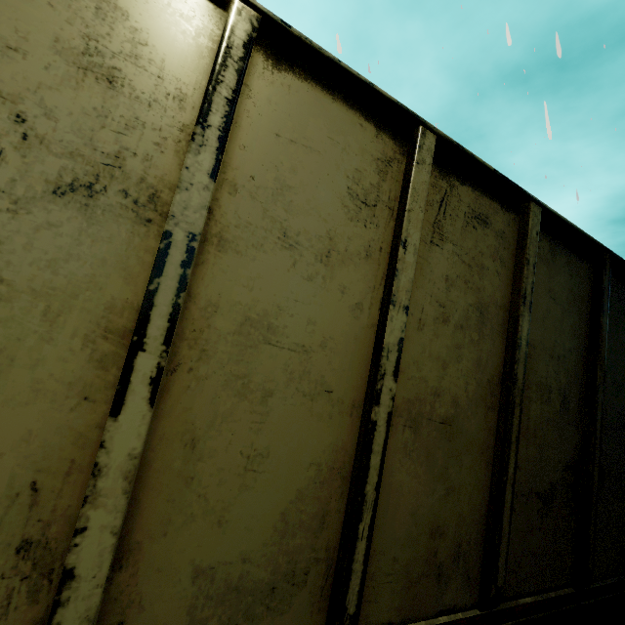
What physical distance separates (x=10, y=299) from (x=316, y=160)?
1421 millimetres

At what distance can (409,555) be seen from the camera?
178 cm

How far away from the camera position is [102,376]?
1.18 meters

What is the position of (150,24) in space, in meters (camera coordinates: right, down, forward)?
(-0.68, -1.21, 1.32)

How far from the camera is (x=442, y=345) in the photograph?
6.51ft

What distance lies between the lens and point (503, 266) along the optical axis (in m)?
2.30

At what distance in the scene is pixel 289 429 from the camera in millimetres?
1500

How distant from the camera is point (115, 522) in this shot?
43.7 inches

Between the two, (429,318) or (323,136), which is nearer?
(323,136)

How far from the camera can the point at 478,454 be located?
2.08m

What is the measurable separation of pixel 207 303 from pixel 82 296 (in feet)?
1.46

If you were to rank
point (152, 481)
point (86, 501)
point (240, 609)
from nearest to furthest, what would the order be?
point (86, 501) → point (152, 481) → point (240, 609)

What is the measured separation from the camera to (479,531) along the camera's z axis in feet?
6.72

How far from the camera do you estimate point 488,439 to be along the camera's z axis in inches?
83.9

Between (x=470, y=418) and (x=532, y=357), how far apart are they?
82cm

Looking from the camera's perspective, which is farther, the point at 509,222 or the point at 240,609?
the point at 509,222

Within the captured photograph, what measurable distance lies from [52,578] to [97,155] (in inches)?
60.5

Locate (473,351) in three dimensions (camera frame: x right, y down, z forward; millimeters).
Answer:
(1083, 260, 2107)

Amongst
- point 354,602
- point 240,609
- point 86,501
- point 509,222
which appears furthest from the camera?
point 509,222

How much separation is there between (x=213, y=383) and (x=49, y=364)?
22.6 inches

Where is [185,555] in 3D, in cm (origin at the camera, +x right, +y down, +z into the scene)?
(-52, 99, 127)

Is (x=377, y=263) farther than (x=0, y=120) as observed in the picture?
Yes

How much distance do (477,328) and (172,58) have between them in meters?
2.25
